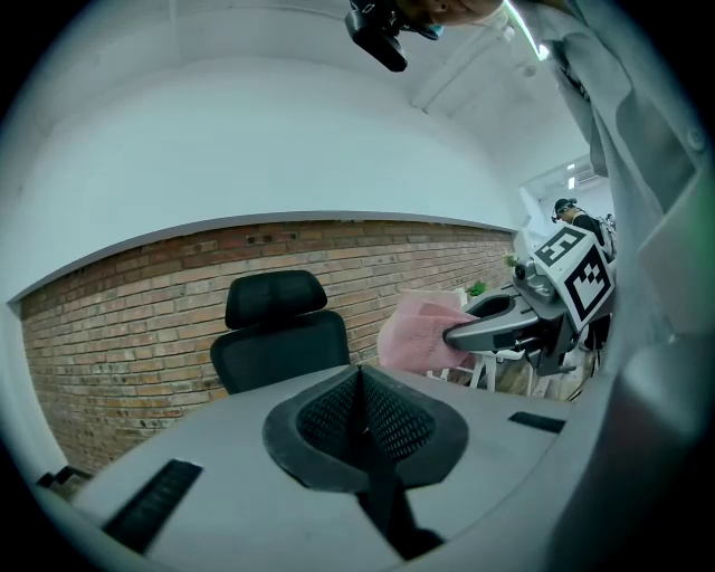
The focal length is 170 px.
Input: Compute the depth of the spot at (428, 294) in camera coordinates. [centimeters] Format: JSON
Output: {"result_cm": 18.5}
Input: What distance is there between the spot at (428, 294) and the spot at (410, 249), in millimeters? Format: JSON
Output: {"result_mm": 1091}
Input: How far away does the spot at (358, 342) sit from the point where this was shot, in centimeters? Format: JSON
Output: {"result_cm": 87.5}
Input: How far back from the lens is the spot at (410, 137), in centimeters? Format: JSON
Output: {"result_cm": 109.8}
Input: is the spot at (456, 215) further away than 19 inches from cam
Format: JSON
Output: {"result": true}
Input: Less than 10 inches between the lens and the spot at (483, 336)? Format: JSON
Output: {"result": true}
